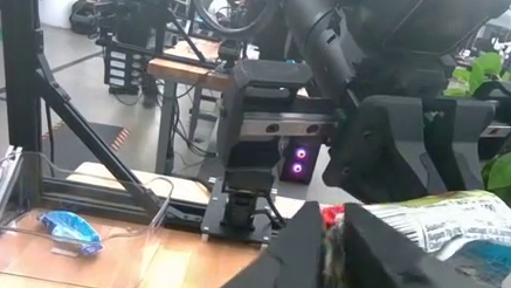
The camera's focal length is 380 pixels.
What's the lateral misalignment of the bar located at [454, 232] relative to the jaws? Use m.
right: 0.040 meters

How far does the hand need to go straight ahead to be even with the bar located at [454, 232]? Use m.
0.010 meters

